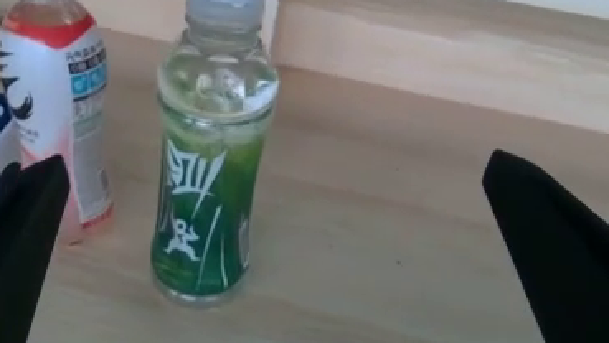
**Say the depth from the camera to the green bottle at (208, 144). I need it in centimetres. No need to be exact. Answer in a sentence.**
Relative to the camera, the green bottle at (208, 144) sits at a depth of 29 centimetres.

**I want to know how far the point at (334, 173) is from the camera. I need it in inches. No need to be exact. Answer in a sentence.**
The point at (334, 173) sits 21 inches from the camera.

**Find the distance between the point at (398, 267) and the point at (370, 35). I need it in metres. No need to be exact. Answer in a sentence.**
The vector from the point at (398, 267) to the point at (370, 35) has a length of 0.30 metres.

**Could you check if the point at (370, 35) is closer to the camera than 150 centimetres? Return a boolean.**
True

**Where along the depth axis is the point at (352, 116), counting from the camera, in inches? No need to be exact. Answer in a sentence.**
The range from the camera to the point at (352, 116) is 24 inches.

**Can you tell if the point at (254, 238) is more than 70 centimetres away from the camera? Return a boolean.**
False

